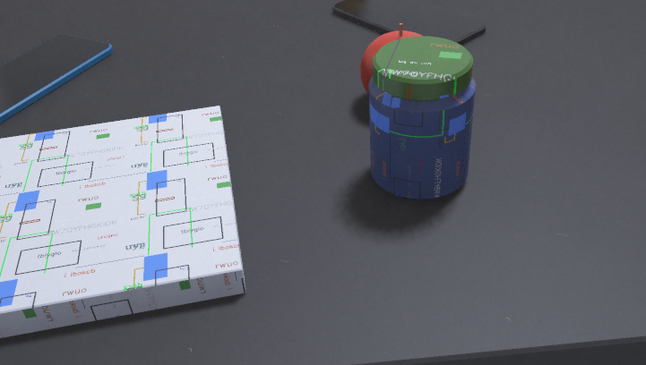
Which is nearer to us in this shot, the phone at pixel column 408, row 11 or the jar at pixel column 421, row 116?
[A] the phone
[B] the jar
[B] the jar
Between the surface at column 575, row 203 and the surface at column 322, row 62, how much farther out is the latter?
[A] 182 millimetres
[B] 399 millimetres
[A] 182 millimetres
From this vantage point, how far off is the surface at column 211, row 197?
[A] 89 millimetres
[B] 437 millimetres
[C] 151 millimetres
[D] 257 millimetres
[B] 437 millimetres
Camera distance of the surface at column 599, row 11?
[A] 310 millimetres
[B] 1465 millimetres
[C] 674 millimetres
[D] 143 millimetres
[C] 674 millimetres
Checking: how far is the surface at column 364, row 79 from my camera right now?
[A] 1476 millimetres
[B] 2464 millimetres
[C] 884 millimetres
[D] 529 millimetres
[D] 529 millimetres
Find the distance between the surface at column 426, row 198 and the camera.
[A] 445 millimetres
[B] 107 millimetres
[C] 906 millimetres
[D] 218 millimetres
[A] 445 millimetres
